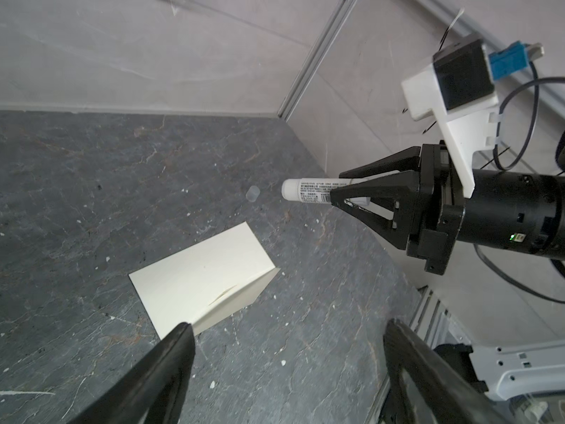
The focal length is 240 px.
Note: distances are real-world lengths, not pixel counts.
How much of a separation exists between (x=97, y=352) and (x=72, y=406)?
0.152 ft

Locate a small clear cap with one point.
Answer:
(253, 194)

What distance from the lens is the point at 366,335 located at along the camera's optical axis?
1.638 ft

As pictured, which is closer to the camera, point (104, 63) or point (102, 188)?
point (102, 188)

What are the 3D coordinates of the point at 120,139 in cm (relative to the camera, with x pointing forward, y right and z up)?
(46.5, -31.5, 13.2)

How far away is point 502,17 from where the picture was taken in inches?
18.33

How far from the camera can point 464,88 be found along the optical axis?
0.134m

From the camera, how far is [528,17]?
1.448 feet

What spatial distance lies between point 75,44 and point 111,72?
0.066 metres

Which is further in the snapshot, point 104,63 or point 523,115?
point 523,115

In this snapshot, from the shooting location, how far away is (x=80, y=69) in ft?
1.412

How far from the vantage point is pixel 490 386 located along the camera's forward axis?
0.348 meters

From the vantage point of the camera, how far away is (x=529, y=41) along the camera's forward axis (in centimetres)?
44.9

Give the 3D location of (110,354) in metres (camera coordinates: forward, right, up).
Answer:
(0.298, -0.206, -0.159)

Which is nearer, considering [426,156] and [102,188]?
[426,156]

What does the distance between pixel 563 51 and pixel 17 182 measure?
955mm

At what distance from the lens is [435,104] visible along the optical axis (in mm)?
144

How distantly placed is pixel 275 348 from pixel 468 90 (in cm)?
39.7
